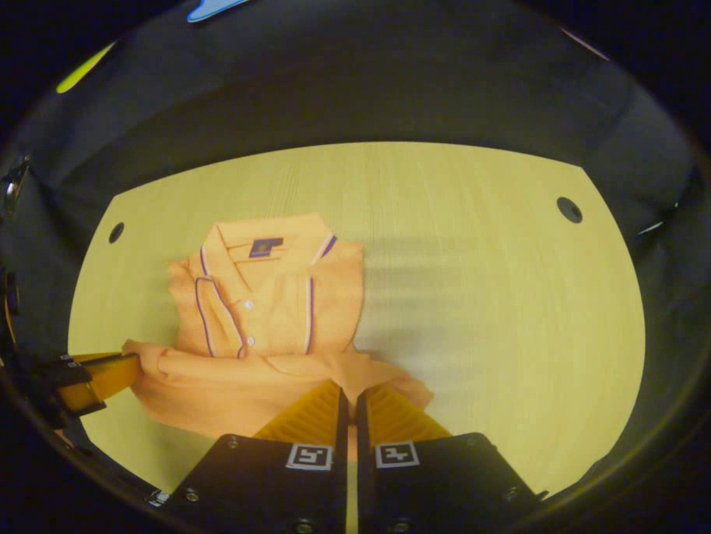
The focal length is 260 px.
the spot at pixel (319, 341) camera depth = 235 millimetres
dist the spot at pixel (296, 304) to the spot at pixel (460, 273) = 187 millimetres
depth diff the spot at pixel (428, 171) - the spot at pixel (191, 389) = 161 millimetres
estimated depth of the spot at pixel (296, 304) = 253 millimetres
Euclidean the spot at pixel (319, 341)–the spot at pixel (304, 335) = 16 millimetres
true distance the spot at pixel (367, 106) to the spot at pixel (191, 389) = 526 millimetres
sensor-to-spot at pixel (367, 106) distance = 346 millimetres
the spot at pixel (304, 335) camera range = 238 millimetres
